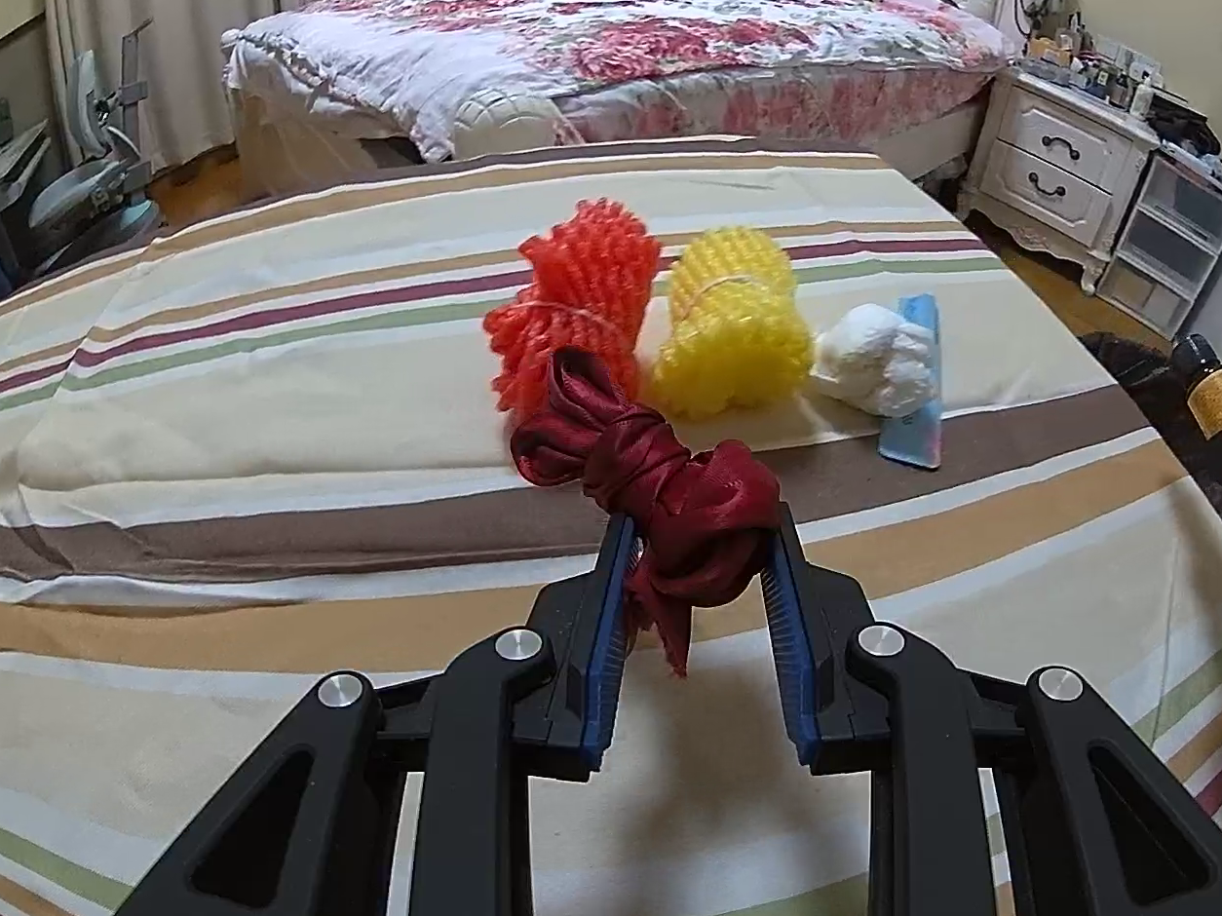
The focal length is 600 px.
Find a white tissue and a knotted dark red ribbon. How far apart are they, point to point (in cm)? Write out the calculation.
White tissue: pixel (870, 358), depth ≈ 20.0 cm
Knotted dark red ribbon: pixel (707, 512), depth ≈ 10.1 cm
Gap in the image plane ≈ 6.5 cm
Depth gap = 20.0 - 10.1 = 9.9 cm
Distance = √(gap in the image plane² + depth gap²) = √(6.5² + 9.9²) = 11.8 cm
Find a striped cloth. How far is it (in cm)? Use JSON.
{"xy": [214, 468], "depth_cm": 17.0}
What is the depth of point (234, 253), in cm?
27.2
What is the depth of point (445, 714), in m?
0.060
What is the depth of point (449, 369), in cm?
22.0
